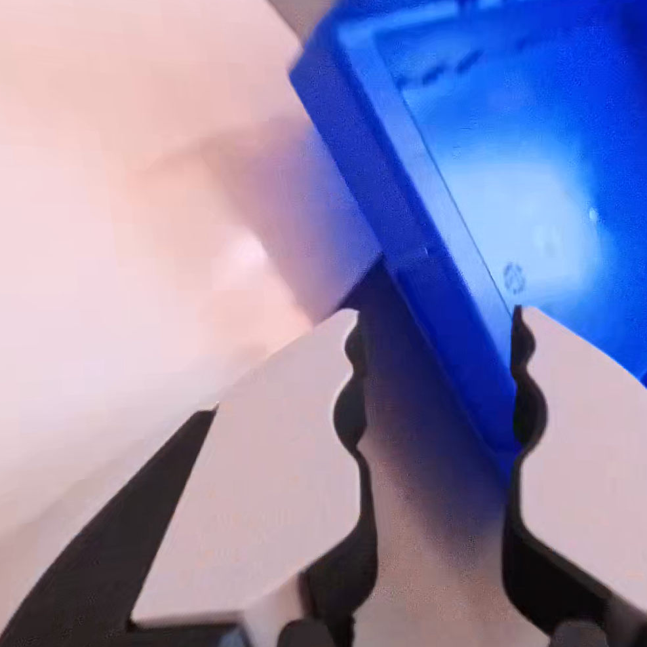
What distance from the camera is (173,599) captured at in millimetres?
68

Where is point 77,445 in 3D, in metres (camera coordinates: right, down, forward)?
(-0.061, 0.032, 0.154)

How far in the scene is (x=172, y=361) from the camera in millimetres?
167

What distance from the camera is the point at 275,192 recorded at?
18.9 centimetres

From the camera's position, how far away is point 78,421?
15.6cm

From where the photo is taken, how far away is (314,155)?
198mm

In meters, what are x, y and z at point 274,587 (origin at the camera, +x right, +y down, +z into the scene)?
(-0.005, 0.032, 0.066)

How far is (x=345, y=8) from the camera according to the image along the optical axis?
0.447ft

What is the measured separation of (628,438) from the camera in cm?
7.7

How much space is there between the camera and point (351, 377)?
0.10m

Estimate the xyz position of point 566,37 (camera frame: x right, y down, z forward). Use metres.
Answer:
(0.127, -0.148, 0.259)

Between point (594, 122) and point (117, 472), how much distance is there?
0.27m

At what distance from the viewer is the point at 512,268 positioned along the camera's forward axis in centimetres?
22.2
